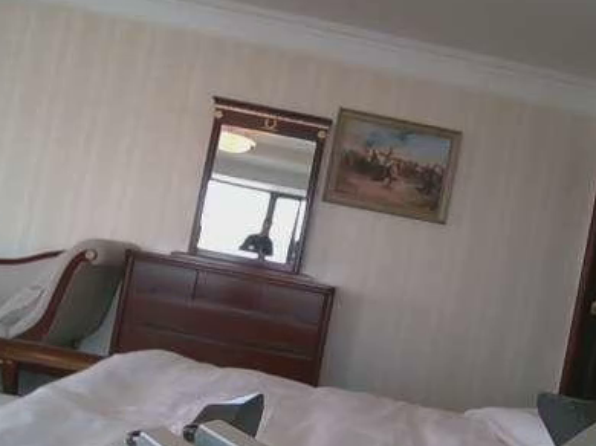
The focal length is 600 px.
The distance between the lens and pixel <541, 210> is 3.62 m.
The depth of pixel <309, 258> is 3.67 m.
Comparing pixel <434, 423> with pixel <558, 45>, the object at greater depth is pixel <558, 45>.
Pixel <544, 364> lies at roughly 3.55 m from the camera.
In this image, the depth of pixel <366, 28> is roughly 3.67 m.
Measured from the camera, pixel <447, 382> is 3.57 m away.
